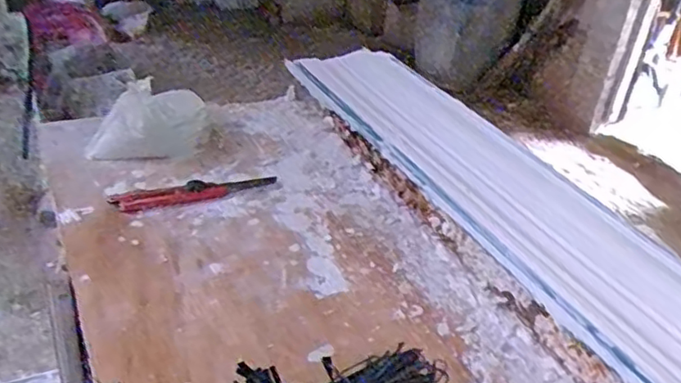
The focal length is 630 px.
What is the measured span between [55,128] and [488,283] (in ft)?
1.941

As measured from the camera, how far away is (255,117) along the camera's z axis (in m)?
0.966

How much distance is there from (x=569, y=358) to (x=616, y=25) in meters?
2.408

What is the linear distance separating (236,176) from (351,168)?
0.502 feet

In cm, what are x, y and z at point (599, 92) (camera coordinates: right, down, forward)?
(112.3, -43.1, 274.0)

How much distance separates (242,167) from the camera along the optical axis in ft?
2.750

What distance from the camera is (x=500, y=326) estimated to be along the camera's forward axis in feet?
2.074

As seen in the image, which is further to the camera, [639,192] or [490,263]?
[639,192]

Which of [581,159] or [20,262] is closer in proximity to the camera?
[20,262]

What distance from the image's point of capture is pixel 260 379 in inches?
16.44

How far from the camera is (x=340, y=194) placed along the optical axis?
79.6cm

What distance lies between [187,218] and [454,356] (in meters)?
0.331

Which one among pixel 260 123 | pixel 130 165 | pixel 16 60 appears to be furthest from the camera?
pixel 16 60

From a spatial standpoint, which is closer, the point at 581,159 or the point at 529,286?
the point at 529,286

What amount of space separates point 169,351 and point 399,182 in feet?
1.241

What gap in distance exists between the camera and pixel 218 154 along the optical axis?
864mm

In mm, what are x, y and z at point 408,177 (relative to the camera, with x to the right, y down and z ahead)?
(83, -17, 772)

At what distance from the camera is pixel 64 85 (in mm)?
2397

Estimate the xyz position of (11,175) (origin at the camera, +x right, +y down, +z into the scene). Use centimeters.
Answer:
(-102.2, -5.0, 196.6)

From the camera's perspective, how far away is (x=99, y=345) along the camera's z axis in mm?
559

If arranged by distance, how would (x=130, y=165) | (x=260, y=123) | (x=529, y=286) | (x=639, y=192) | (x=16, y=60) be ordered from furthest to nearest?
(x=639, y=192) → (x=16, y=60) → (x=260, y=123) → (x=130, y=165) → (x=529, y=286)

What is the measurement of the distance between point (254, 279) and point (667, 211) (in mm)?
2345

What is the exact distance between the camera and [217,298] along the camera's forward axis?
2.013ft
